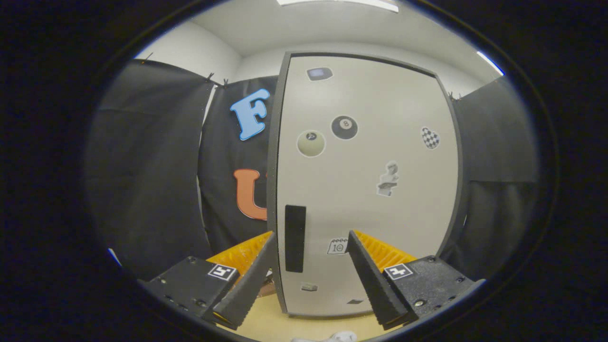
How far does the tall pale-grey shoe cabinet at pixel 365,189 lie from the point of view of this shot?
246 mm
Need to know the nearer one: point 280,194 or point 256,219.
point 280,194
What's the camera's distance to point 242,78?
1009 mm
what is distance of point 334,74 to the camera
248 mm
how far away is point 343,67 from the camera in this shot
245 mm
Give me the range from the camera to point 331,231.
253 mm
